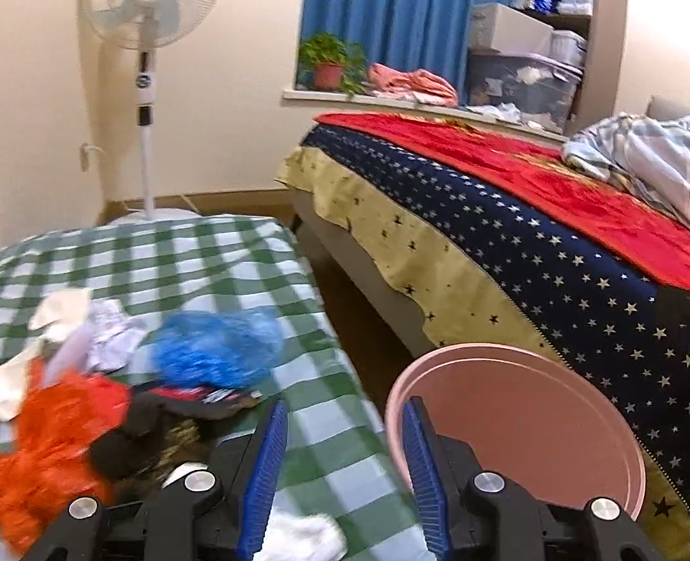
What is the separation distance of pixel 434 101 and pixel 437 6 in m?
0.972

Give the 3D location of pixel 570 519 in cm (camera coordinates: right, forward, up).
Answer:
(4.9, 6.4, -5.0)

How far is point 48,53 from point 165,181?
828 millimetres

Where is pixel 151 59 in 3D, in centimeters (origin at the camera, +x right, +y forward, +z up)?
(-62.5, 104.4, 73.0)

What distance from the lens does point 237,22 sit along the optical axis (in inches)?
49.59

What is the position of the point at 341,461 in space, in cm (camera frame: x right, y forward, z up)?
(-0.2, 23.9, -11.7)

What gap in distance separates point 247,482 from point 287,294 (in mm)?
348

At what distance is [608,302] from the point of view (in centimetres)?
33.3

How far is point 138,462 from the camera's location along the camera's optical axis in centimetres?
16.8

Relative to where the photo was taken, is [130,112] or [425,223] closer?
[425,223]

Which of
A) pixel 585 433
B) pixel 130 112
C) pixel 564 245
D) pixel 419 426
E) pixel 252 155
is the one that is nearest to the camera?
pixel 419 426

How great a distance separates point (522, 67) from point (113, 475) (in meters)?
2.529

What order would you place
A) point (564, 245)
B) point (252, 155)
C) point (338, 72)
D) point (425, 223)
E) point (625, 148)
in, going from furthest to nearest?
point (338, 72), point (252, 155), point (625, 148), point (425, 223), point (564, 245)

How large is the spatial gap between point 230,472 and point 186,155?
1.582 metres

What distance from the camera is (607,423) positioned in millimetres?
319

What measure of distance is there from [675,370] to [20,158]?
1.039m

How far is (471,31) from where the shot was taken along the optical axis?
7.050ft

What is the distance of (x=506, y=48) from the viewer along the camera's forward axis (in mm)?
2023

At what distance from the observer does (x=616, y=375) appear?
325 millimetres

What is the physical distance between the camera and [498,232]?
472mm

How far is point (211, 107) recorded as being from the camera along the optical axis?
1.390m

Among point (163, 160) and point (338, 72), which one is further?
point (338, 72)

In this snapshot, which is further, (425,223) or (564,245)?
(425,223)
